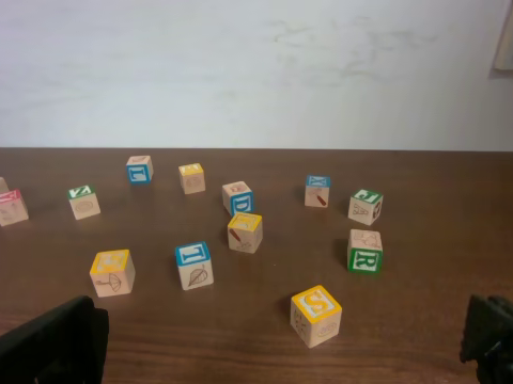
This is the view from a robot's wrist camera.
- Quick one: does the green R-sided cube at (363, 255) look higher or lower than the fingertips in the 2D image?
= higher
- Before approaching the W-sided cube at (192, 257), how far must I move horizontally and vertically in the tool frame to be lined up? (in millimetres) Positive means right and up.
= -70, -118
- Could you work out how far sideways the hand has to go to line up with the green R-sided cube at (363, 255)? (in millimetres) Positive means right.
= 92
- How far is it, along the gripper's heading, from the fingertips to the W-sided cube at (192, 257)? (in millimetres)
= 193
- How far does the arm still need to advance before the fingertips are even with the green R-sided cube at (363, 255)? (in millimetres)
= 209
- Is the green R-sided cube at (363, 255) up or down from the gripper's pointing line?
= down
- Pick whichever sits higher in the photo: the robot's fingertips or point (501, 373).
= the robot's fingertips
